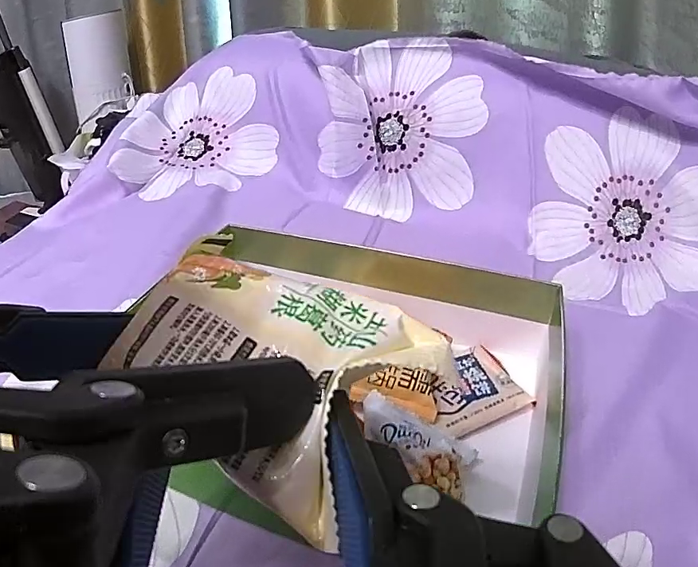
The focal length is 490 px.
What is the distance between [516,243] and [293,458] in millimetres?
467

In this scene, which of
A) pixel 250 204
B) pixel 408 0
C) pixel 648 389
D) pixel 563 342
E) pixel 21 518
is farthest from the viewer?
pixel 408 0

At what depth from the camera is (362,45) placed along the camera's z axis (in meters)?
0.55

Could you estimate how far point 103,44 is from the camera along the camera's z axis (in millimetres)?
969

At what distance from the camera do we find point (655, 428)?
0.950 ft

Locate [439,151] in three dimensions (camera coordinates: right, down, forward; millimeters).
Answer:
(109, -151, 550)

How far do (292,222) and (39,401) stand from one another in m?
0.49

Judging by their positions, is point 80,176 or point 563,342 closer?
point 563,342

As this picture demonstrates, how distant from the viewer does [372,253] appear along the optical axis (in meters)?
0.36

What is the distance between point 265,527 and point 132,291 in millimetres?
262

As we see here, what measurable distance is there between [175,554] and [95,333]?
173 mm

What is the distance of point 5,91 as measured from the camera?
102.0cm

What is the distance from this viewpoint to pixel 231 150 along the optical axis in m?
0.65

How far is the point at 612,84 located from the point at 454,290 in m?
0.30

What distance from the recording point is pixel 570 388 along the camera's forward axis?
1.083ft

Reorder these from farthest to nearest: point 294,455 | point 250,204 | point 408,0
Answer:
point 408,0 → point 250,204 → point 294,455

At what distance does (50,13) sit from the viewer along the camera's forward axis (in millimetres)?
1121

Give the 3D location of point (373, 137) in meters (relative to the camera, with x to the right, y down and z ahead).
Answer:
(0.033, -0.173, 0.567)

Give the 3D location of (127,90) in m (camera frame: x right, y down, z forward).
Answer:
(-0.534, -0.487, 1.058)

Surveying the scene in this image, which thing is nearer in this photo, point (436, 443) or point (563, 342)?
point (436, 443)

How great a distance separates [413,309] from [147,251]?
0.28 meters

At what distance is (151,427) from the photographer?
0.06 meters
